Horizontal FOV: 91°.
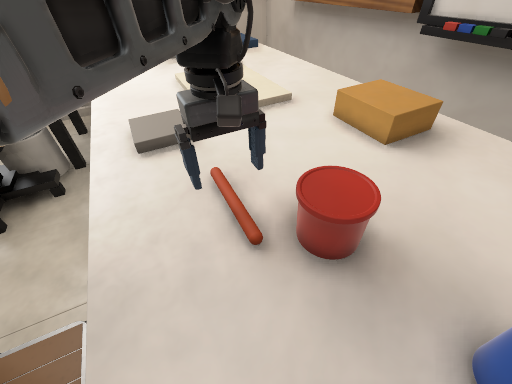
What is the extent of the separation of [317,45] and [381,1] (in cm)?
82.9

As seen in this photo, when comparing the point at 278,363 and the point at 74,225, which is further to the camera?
the point at 74,225

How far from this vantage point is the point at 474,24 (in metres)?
1.14

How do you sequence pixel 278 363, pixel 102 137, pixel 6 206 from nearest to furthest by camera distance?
pixel 278 363 → pixel 102 137 → pixel 6 206

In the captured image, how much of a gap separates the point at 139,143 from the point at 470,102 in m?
1.67

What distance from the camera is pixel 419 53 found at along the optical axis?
1510 millimetres

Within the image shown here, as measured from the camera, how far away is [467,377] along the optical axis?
243mm

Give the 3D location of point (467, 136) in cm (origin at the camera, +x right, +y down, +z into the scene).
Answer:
(48.6, -12.7, 57.6)

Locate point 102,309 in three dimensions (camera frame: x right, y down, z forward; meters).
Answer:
(-0.187, 0.143, 0.305)

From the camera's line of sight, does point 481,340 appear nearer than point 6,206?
Yes

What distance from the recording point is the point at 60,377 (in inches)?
30.57

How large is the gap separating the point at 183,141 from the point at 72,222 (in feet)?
4.99

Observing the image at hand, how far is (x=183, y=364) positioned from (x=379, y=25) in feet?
6.96

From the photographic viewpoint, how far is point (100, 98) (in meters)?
0.84

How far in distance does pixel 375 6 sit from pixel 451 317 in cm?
183.7

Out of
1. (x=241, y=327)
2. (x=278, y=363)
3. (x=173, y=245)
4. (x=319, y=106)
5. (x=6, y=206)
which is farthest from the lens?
(x=6, y=206)

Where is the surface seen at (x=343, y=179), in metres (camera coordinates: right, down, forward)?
(0.118, -0.017, 0.337)

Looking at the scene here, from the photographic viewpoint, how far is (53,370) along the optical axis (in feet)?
2.60

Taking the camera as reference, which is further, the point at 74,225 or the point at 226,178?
the point at 74,225

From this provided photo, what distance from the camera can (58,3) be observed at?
0.11 meters

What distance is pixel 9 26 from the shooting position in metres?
0.09

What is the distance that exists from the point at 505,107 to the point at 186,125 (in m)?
1.63

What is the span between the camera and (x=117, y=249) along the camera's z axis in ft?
1.22
